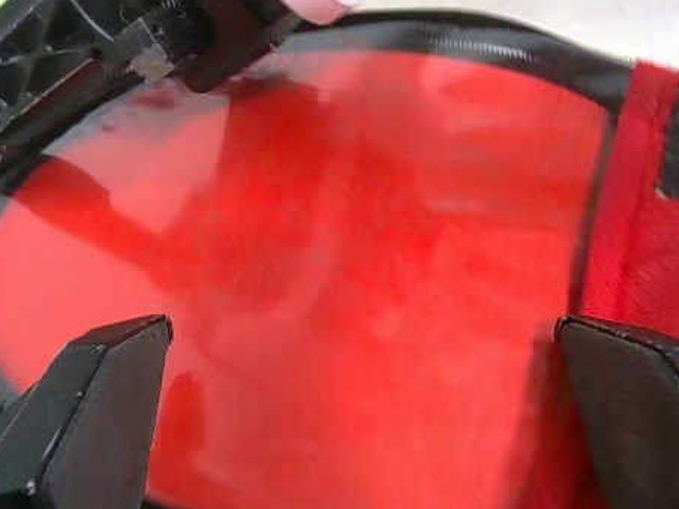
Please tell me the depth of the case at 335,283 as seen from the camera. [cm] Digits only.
12.5
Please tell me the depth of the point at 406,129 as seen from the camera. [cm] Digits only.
15.7
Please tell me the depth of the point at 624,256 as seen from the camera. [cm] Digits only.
11.8
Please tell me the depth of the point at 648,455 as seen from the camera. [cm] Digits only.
7.7
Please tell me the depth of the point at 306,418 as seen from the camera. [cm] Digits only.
10.4
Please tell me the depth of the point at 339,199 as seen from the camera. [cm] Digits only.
14.3
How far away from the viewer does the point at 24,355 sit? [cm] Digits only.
11.9
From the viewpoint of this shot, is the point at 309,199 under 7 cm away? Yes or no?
No
